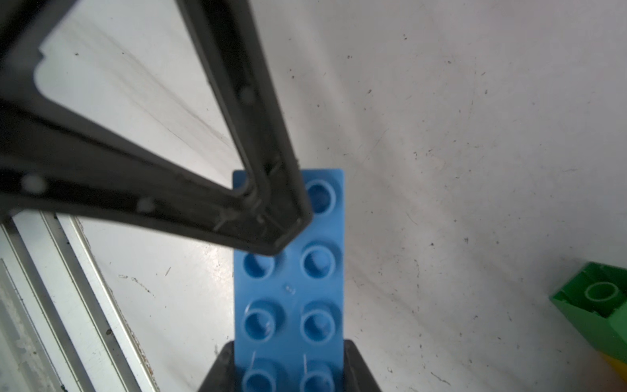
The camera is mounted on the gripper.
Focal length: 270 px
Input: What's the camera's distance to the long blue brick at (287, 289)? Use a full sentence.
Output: From the viewpoint of this photo, the long blue brick at (287, 289) is 0.074 m away.
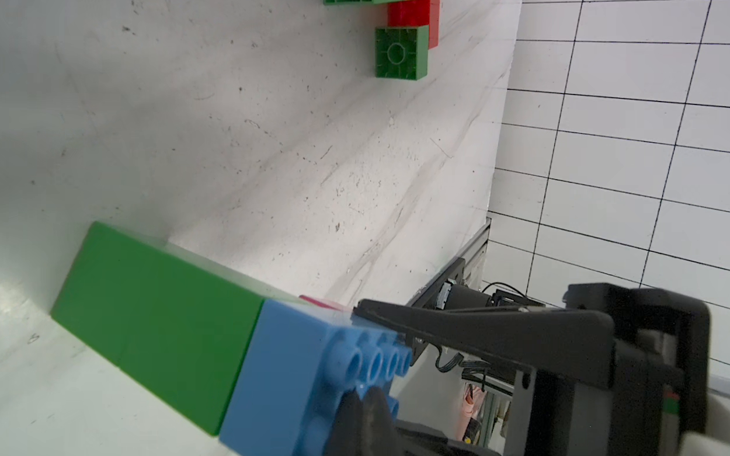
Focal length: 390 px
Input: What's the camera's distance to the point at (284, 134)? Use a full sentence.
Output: From the viewpoint of this photo, the point at (284, 134) is 0.201 m away.
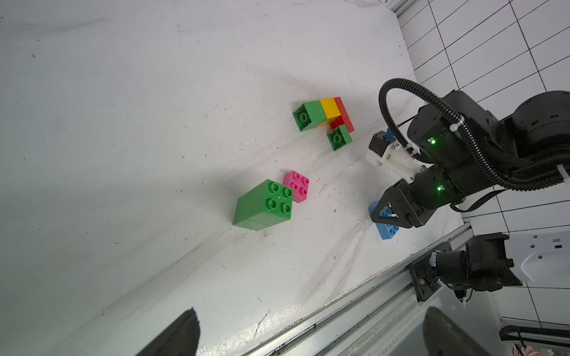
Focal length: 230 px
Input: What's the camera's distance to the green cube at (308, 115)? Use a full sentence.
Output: From the viewpoint of this photo, the green cube at (308, 115) is 0.364 m away.
